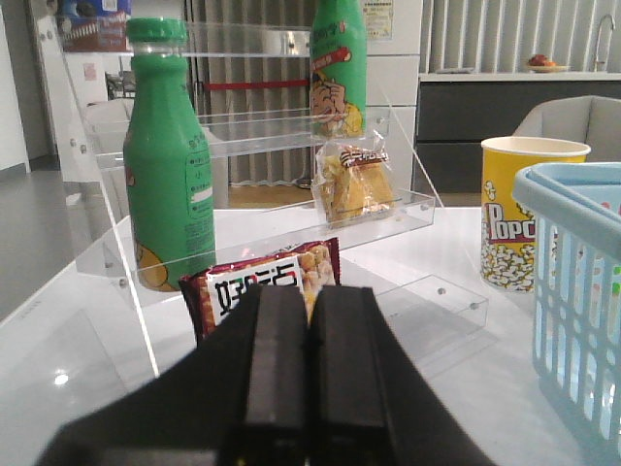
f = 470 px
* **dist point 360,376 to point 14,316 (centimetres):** 58.7
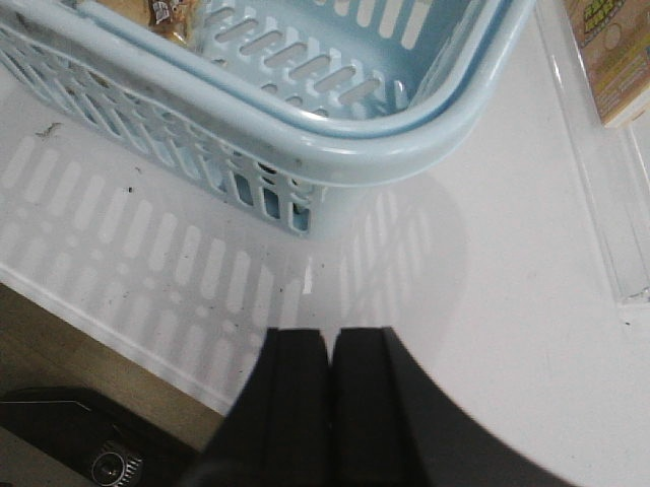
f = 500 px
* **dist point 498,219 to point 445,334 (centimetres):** 9.7
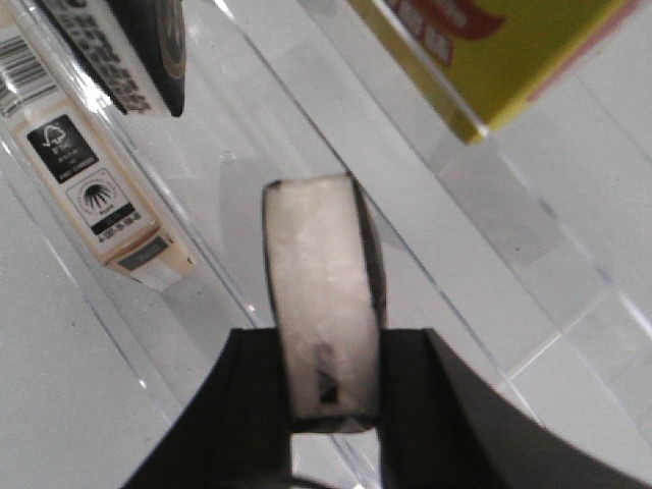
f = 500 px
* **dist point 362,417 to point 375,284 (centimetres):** 2.5
